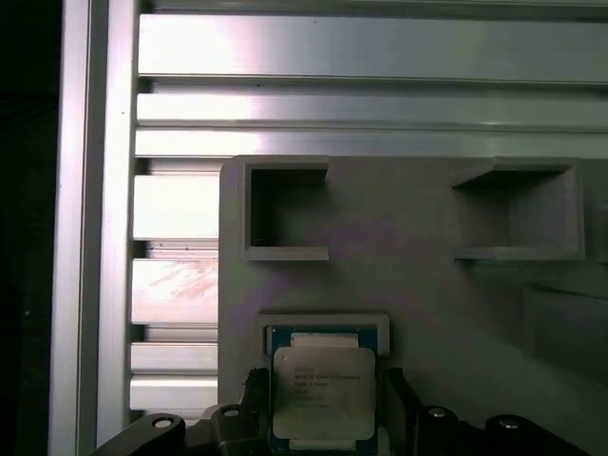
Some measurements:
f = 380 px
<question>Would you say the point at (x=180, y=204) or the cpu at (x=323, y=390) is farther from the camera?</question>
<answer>The point at (x=180, y=204)</answer>
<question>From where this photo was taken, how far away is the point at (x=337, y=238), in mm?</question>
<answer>Around 174 millimetres</answer>
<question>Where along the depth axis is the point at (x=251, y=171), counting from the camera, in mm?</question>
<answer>Around 136 millimetres</answer>
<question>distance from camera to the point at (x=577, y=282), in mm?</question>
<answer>Around 175 millimetres</answer>
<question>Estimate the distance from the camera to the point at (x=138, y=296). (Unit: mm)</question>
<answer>Around 178 millimetres</answer>
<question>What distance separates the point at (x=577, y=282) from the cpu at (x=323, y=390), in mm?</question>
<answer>Around 129 millimetres</answer>
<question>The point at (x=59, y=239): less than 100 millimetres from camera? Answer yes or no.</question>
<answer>No</answer>
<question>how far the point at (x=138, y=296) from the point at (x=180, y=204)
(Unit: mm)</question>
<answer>Around 48 millimetres</answer>
